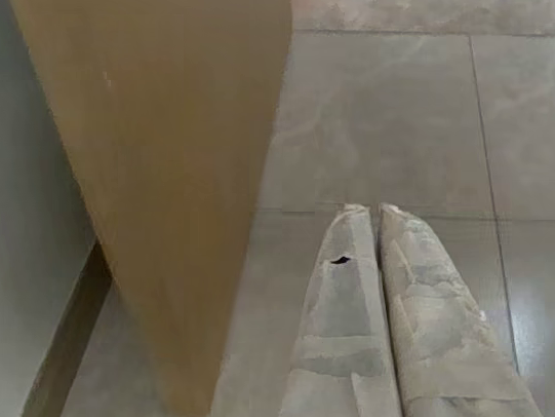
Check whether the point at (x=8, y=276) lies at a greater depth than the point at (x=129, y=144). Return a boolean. True
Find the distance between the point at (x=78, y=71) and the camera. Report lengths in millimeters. 504 millimetres
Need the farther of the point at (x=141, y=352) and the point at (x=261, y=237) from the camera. The point at (x=261, y=237)
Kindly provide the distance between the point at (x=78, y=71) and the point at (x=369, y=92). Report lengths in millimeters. 953 millimetres
